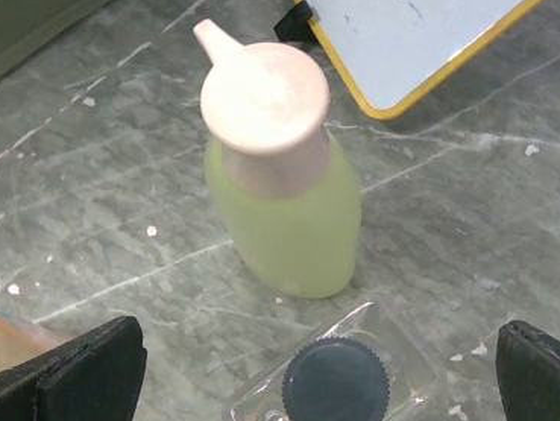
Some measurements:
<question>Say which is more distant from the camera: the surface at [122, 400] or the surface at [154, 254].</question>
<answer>The surface at [154, 254]</answer>
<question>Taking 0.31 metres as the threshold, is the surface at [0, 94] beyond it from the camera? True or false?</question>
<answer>True</answer>
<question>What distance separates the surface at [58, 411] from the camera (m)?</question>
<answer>0.104 metres</answer>
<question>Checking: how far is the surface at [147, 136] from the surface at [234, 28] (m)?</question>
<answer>0.107 metres</answer>
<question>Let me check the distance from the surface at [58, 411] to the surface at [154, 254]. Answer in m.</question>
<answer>0.301 metres</answer>
